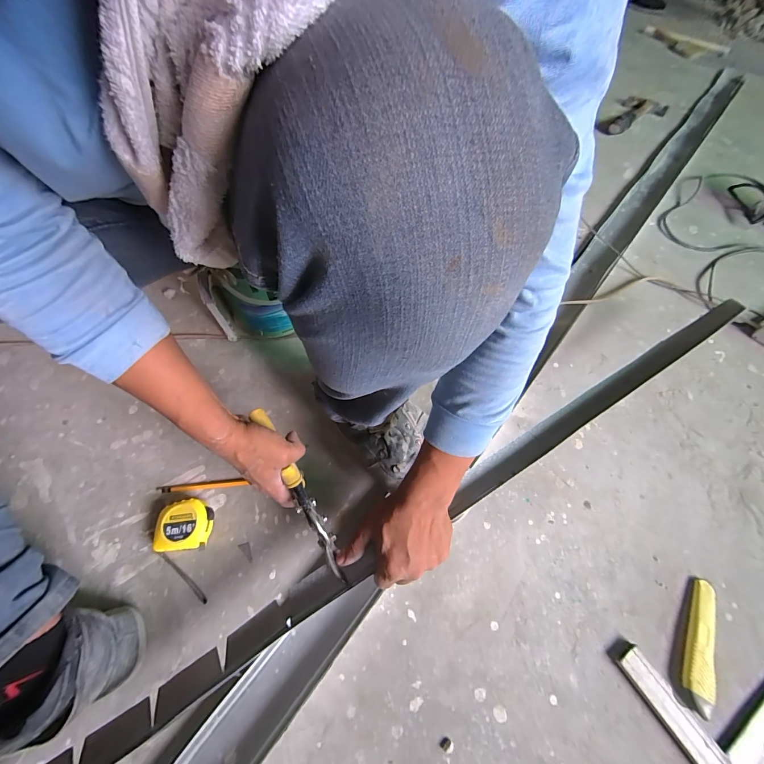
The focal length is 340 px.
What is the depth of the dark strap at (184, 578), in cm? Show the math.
Edge pixels: (162, 553), (207, 603)
Actual size across the line of sight ≈ 9.3 cm
Size in pixels = √((207 - 162)² + (603 - 553)²) = 67 px
Distance from the camera = focal length × actual size / size in pixels = 340 × 9.3 / 67 = 47.2 cm
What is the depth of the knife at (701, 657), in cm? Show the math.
Edge pixels: (701, 578), (702, 717)
Actual size across the line of sight ≈ 18.5 cm
Size in pixels = √((702 - 701)² + (717 - 578)²) = 139 px
Distance from the camera = focal length × actual size / size in pixels = 340 × 18.5 / 139 = 45.3 cm
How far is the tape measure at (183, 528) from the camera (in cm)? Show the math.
Edge pixels: (155, 525), (213, 525)
Actual size across the line of sight ≈ 8.5 cm
Size in pixels = 213 - 155 = 58 px
Distance from the camera = focal length × actual size / size in pixels = 340 × 8.5 / 58 = 49.8 cm
